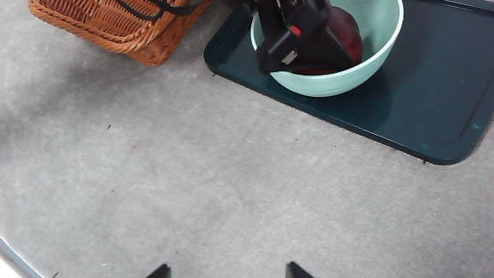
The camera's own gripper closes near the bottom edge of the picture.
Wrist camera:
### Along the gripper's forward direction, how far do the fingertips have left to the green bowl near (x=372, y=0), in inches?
10.2 inches.

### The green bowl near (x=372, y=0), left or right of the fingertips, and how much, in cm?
Right by 12.3 centimetres.

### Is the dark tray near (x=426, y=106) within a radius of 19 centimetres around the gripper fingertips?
No.

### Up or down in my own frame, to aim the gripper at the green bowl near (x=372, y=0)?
Up.

